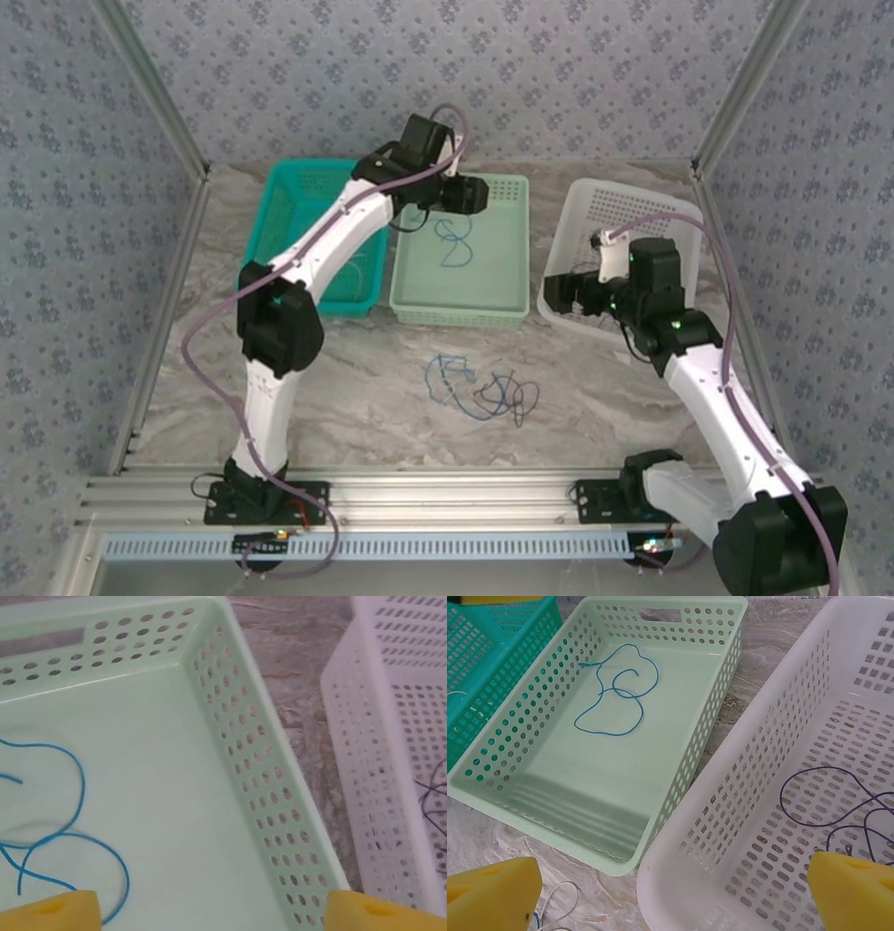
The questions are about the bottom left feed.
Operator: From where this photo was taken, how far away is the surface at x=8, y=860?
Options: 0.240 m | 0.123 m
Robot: 0.240 m
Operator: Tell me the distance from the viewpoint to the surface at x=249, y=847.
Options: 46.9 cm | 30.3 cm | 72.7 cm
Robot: 30.3 cm
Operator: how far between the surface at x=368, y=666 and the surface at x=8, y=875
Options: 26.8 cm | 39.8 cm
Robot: 26.8 cm
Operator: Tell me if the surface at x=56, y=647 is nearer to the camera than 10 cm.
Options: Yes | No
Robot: No
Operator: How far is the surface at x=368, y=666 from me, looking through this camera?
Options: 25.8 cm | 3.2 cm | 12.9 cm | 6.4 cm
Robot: 25.8 cm
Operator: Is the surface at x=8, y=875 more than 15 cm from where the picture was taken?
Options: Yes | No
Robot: Yes
